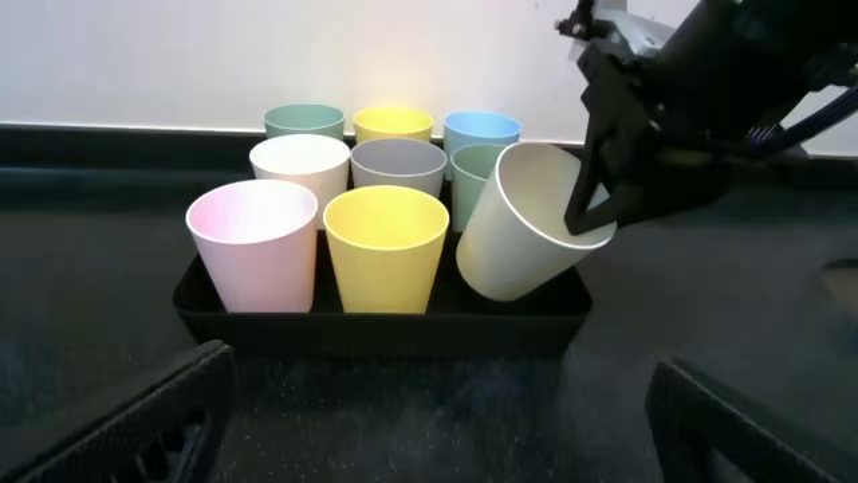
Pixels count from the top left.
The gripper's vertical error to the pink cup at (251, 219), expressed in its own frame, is 1.6 in down.
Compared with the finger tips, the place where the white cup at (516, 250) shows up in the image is higher.
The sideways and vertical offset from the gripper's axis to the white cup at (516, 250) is 1.7 in right and 1.4 in down.
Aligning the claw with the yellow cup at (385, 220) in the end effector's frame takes 1.4 in left and 1.7 in down.
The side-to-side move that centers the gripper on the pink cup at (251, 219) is 4.9 in left.
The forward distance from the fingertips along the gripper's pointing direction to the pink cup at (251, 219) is 7.4 in.
